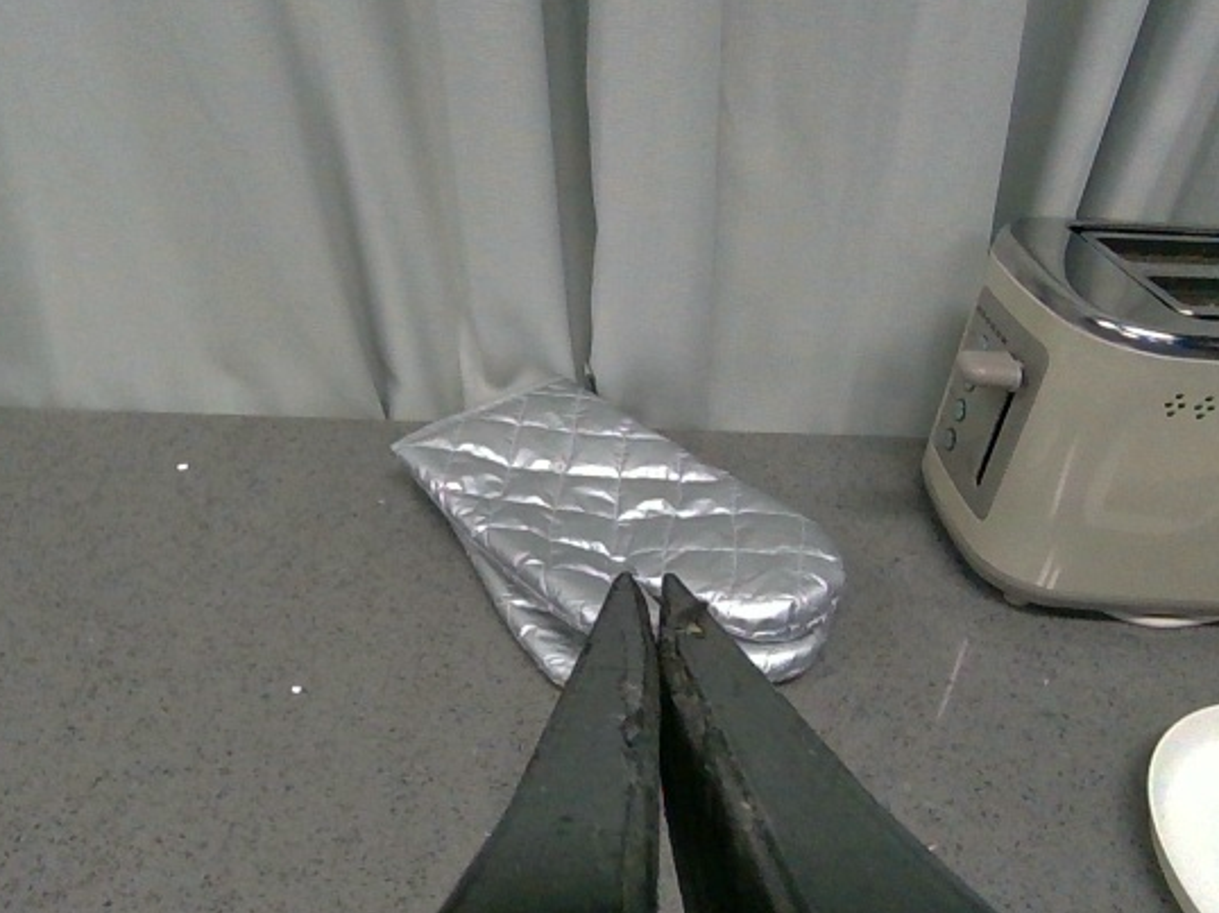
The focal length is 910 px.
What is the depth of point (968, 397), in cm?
52.8
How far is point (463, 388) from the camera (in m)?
0.678
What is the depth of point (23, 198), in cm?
59.1
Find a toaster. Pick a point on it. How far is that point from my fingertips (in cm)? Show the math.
Where the fingertips would meet: pixel (639, 601), depth ≈ 10.2 cm
Toaster: pixel (1100, 458), depth ≈ 45.1 cm
Ahead = object depth − fingertip depth = 45.1 − 10.2 = 34.9 cm
Right of the fingertips ≈ 26.8 cm
Down from the fingertips ≈ -0.8 cm
Distance = √(ahead² + right² + down²) = √(34.9² + 26.8² + (-0.8)²) = 44.0 cm
